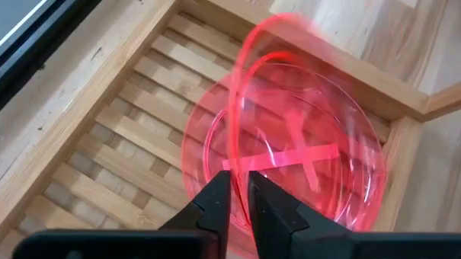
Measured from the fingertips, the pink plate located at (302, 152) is 98 mm away.
